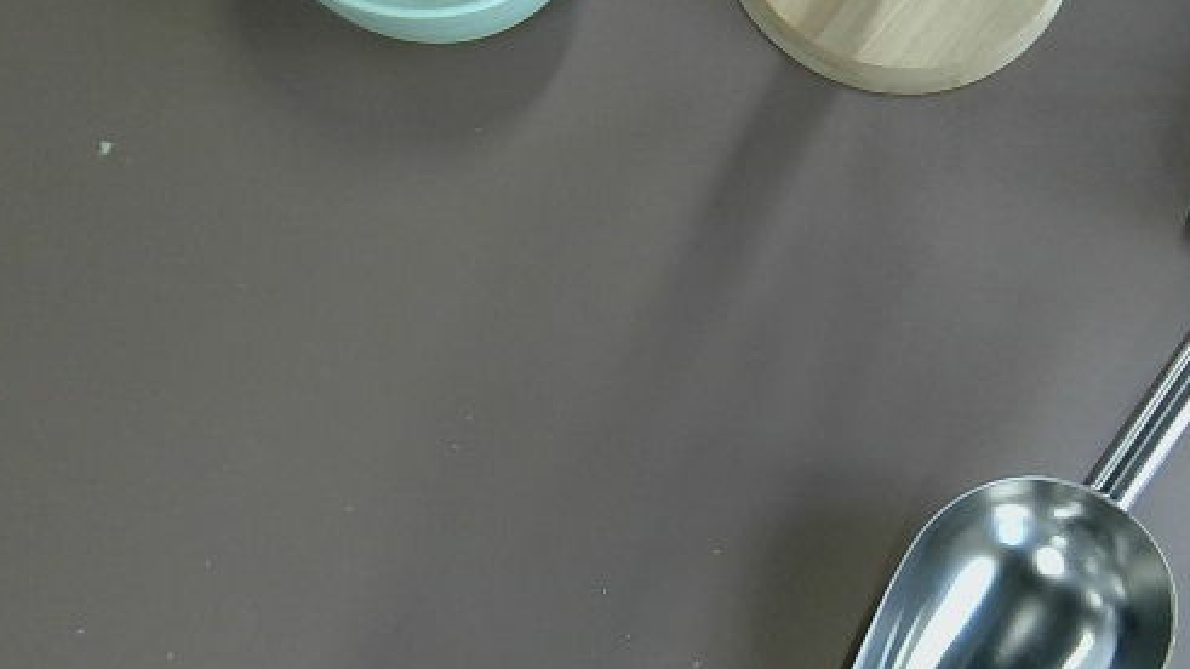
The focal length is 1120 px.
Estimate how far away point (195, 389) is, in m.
0.417
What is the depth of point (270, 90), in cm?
43.7
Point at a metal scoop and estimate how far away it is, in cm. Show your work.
Location: (1019, 636)
Opposite edges: (948, 504), (1174, 617)
Span in pixels = sqrt((1174 - 948)**2 + (617 - 504)**2) = 253 px
Actual span ~ 8.6 cm
Distance = focal length * actual span / span in pixels = 1120 * 8.6 / 253 = 38.1 cm
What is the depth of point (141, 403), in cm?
41.5
